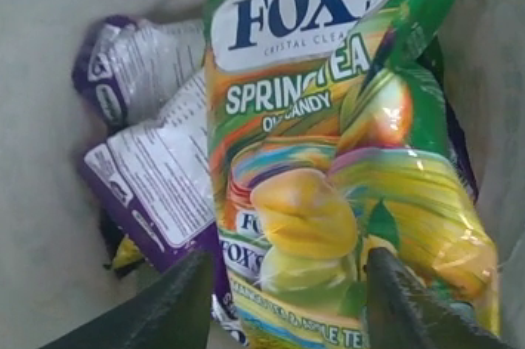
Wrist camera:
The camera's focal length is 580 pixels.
tool tip to the yellow-green fruit candy packet - 33 mm
